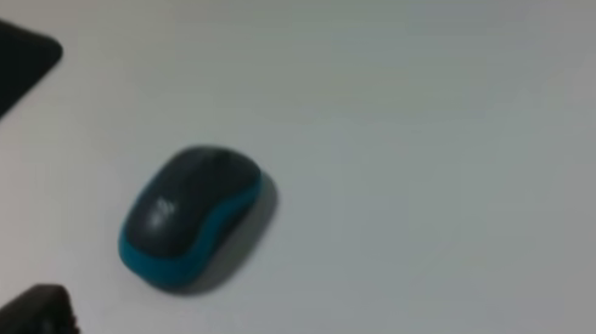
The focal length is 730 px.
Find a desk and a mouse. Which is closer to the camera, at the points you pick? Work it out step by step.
Desk: at (489, 35), depth ≈ 55.6 cm
Mouse: at (191, 215), depth ≈ 40.2 cm
Comparison: 40.2 < 55.6
Answer: mouse
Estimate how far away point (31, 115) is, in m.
0.524
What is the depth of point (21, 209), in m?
0.465
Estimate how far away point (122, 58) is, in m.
0.564
